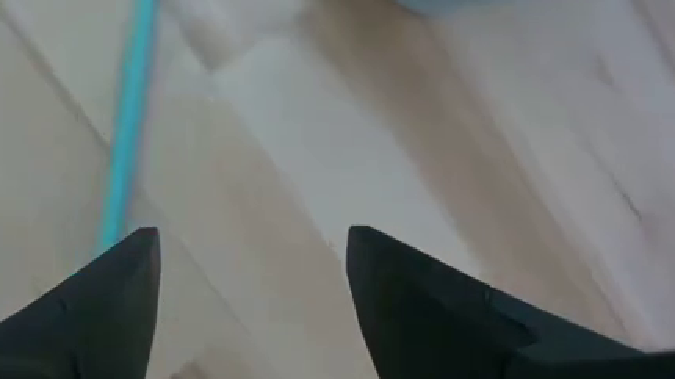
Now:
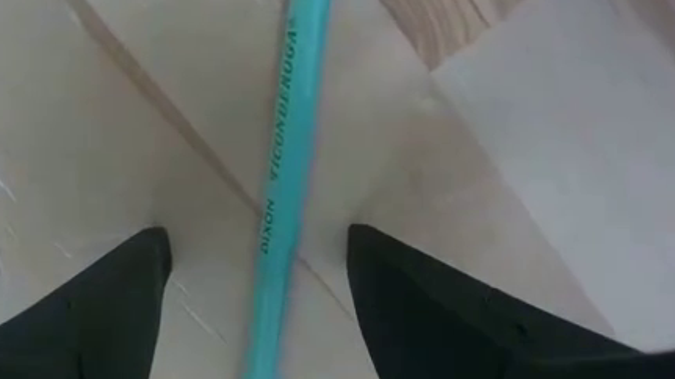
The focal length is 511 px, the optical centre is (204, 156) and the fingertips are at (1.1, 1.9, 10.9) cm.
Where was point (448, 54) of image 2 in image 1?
[218, 65]
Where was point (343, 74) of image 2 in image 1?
[163, 80]
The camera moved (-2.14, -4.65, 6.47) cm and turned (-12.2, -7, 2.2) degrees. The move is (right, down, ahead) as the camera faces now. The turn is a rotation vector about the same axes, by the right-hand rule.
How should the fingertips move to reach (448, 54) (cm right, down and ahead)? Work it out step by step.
Match in image 1: (218, 65)
Lens distortion: small
With the camera's turn undone = (218, 65) rotated by (12.2, 7, -2.2) degrees = (278, -57)
Disparity in x = 278 - 448 = -170 px
Pixels from centre = 278 - 204 = 74 px
Depth = (focal length * move right - pixels from centre * move ahead) / disparity = (511 * (-2.14) - 74 * 6.47) / (-170) = (-1093.54 - 478.78) / (-170) = -1572.32 / (-170) = 9.2 cm
Right of the camera = (x - centre x) * depth / focal length = (448 - 204) * 9.2 / 511 = 4.4 cm
Down from the camera = (y - centre y) * depth / focal length = (54 - 156) * 9.2 / 511 = -1.8 cm
Offset = (right, down, depth) - fingertips = (4.4, -1.8, 9.2) - (1.1, 1.9, 10.9) = (3.3, -3.7, -1.7) cm
Would the fingertips close on that exact spot? no
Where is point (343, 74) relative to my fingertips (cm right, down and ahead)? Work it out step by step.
Match in image 1: (163, 80)
Lens distortion: small
With the camera's turn undone = (163, 80) rotated by (12.2, 7, -2.2) degrees = (220, -36)
Disparity in x = 220 - 343 = -123 px
Pixels from centre = 220 - 204 = 16 px
Depth = (focal length * move right - pixels from centre * move ahead) / disparity = (511 * (-2.14) - 16 * 6.47) / (-123) = (-1093.54 - 103.52) / (-123) = -1197.06 / (-123) = 9.7 cm
Right of the camera = (x - centre x) * depth / focal length = (343 - 204) * 9.7 / 511 = 2.6 cm
Down from the camera = (y - centre y) * depth / focal length = (74 - 156) * 9.7 / 511 = -1.6 cm
Offset = (right, down, depth) - fingertips = (2.6, -1.6, 9.7) - (1.1, 1.9, 10.9) = (1.5, -3.5, -1.2) cm
Would the fingertips close on that exact spot? no
